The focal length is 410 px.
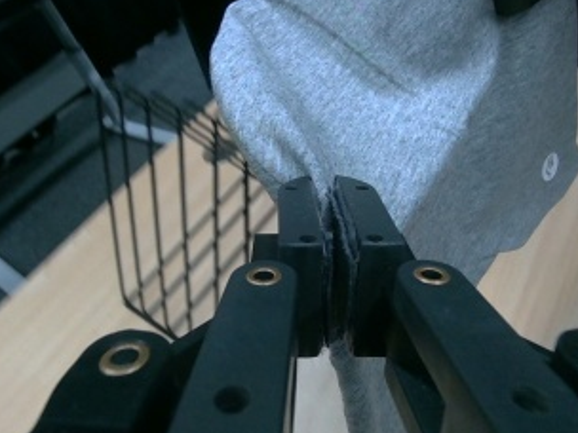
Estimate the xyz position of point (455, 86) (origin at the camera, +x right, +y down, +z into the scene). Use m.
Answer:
(0.063, -0.049, 0.154)

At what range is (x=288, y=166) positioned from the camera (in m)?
0.124

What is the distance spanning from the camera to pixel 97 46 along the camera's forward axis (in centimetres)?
205.8

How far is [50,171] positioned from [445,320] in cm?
193.4

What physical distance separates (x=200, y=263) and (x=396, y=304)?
0.351m

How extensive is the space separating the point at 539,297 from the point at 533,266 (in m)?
0.028

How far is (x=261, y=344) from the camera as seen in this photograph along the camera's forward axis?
0.059m

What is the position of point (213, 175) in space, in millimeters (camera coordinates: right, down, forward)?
(-89, -49, 491)

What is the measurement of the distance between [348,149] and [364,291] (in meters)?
0.069

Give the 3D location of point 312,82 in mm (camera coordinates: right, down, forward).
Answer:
(9, -49, 150)

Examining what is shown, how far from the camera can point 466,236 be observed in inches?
6.59

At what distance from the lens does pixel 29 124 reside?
1481 millimetres

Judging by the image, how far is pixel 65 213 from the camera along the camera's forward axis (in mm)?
1495

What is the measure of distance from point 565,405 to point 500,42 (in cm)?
15.4

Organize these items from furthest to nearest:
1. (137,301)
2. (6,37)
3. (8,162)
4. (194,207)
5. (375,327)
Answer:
(8,162), (6,37), (194,207), (137,301), (375,327)

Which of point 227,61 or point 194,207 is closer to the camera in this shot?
point 227,61

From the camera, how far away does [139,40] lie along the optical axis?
2239mm

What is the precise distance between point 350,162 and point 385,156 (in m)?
0.012

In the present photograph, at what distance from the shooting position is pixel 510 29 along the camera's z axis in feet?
0.539

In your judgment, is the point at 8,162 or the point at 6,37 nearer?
the point at 6,37

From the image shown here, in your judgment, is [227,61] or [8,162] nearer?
[227,61]

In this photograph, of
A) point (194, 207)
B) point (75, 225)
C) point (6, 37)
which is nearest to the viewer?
point (194, 207)

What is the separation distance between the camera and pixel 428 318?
0.206ft
